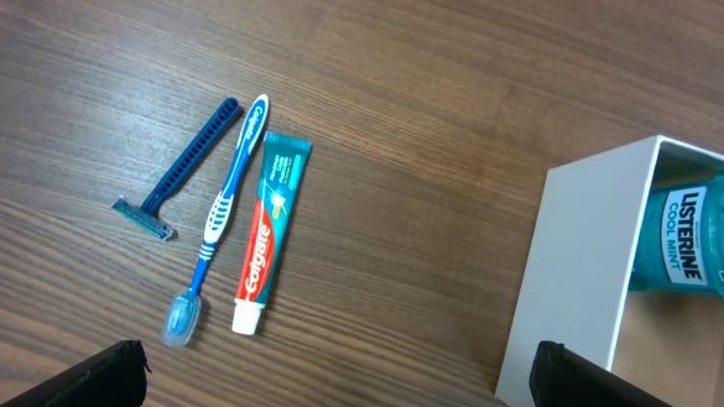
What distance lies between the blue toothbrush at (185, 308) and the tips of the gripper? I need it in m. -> approximately 0.206 m
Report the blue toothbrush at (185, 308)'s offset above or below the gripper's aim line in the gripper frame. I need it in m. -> 0.102 m down
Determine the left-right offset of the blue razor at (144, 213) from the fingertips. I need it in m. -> 0.136 m to the left
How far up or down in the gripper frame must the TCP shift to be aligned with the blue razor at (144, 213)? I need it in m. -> 0.047 m down
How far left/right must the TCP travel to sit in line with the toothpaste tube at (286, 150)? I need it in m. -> 0.039 m to the left
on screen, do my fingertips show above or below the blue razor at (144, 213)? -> below
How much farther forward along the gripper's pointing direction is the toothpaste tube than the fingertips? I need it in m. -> approximately 0.216 m
